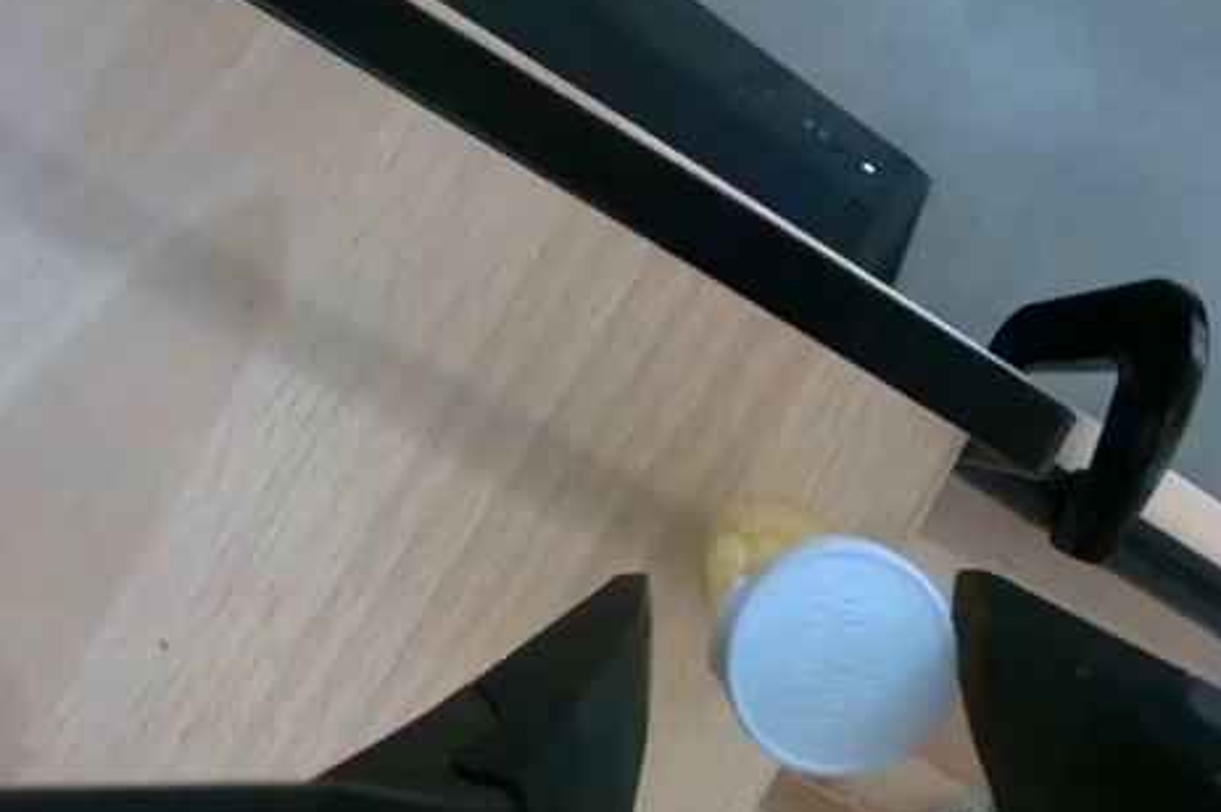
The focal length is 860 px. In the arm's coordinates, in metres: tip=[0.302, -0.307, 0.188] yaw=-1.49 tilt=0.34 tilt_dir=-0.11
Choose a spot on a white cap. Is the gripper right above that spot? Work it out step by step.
White cap: at (837, 655)
Where the gripper would land: (817, 603)
Gap right in the picture: about -0.001 m
Gap up in the picture: about -0.003 m
Picture right, in the arm's axes = (cos(yaw), sin(yaw)) = (cos(-1.49), sin(-1.49)) = (0.081, -0.997)
Picture up, in the arm's axes = (-sin(yaw), cos(yaw)) = (0.997, 0.081)
Move = gap right * picture right + gap up * picture up = -0.001 * (0.081, -0.997) + (-0.003) * (0.997, 0.081) = (-0.003, 0.001) m
New position = tip + move = (0.302, -0.307) + (-0.003, 0.001) = (0.299, -0.306) m
Distance to move = sqrt((-0.003)^2 + 0.001^2) = 0.003 m
Lined up (within 0.02 m)? 0.003 < 0.02, so yes
